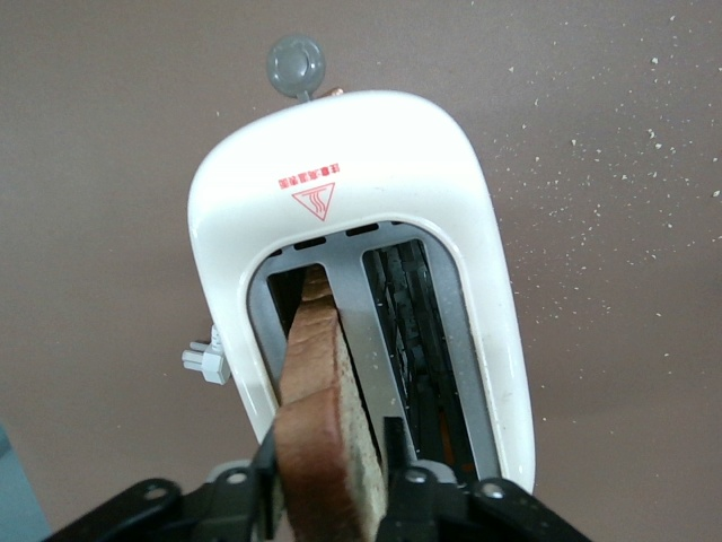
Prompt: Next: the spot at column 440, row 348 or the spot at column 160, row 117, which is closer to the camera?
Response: spot at column 440, row 348

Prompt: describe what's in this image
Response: A black gripper holds a slice of bread at one slot of a white two-slot toaster on a brown surface, with crumbs scattered to the right and a white plug to the left.

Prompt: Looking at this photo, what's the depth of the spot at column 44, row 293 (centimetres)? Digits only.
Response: 36.3

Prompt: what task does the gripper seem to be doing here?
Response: putting bread into or taking it out of a toaster

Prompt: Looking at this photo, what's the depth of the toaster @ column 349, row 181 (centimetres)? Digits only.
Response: 16.4

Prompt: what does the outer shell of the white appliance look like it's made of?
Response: glossy white plastic

